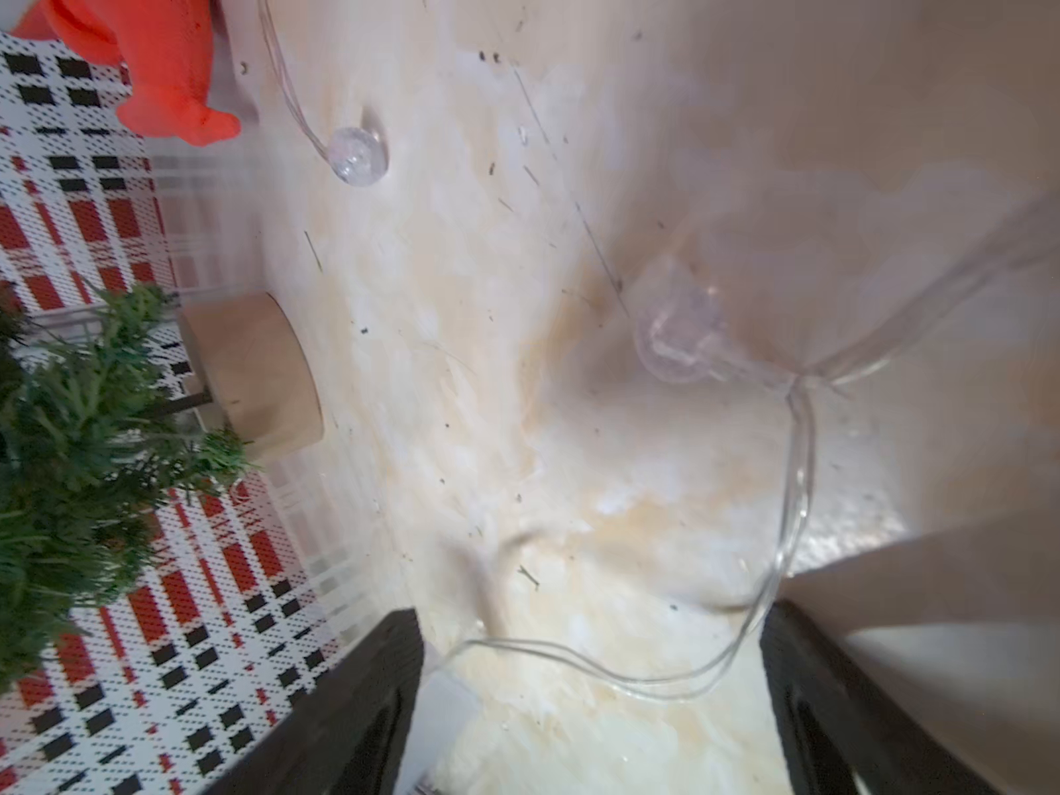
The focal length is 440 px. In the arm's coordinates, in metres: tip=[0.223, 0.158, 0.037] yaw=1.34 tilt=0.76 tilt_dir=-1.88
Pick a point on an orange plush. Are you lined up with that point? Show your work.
Orange plush: at (148, 34)
Spot straight below the gripper: (676, 560)
Error right in the image ≈ -0.257 m
Error up in the image ≈ 0.139 m
Image right, in the arm's axes = (cos(yaw), sin(yaw)) = (cos(1.34), sin(1.34)) = (0.229, 0.973)
Image up, in the arm's axes = (-sin(yaw), cos(yaw)) = (-0.973, 0.229)
Move = error right × image right + error up × image up = -0.257 × (0.229, 0.973) + 0.139 × (-0.973, 0.229) = (-0.194, -0.218) m
New position = tip + move = (0.223, 0.158) + (-0.194, -0.218) = (0.029, -0.060) m
Distance to move = √((-0.194)² + (-0.218)²) = 0.292 m
Lined up (within 0.02 m)? 0.292 ≥ 0.02, so no
